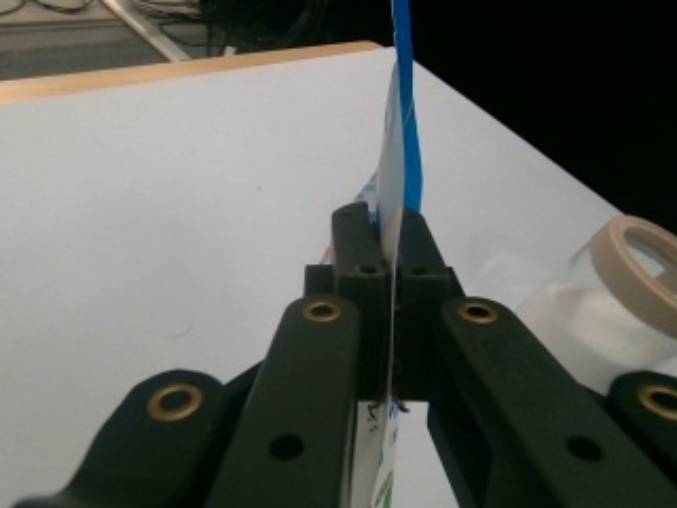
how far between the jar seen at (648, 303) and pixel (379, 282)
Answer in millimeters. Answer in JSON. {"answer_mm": 208}
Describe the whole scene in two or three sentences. A black robotic gripper is closed around a thin, flat item with white and blue sides, above a white tabletop with a light wooden edge. To the right is a clear container with a beige rim. Cables can be seen on the floor in the background at the upper left.
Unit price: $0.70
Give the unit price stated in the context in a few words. $0.70
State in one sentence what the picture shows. The picture shows a black gripper pinching a thin white and blue item over a white table, with a clear, beige-rimmed container to the right.
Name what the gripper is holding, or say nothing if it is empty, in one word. Packet
